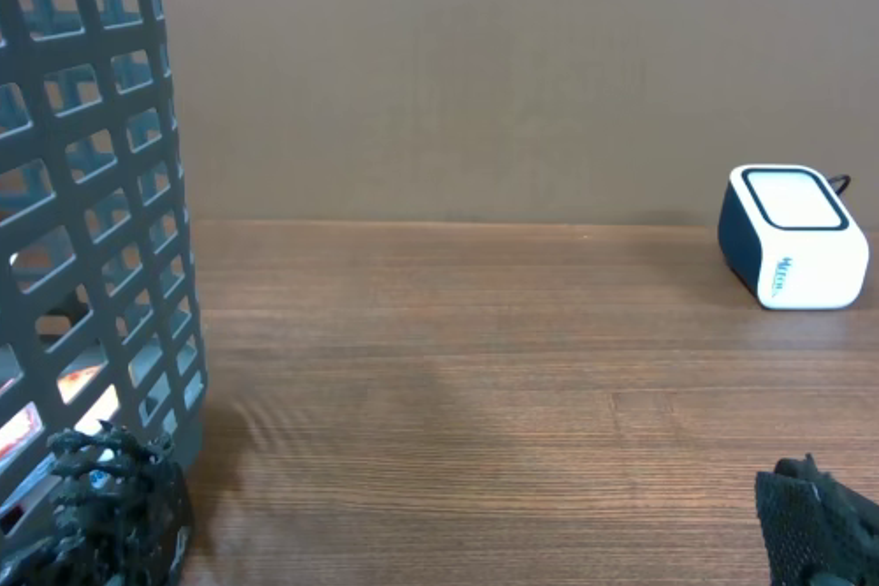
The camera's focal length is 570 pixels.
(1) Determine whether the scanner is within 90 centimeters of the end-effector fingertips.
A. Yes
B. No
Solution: A. Yes
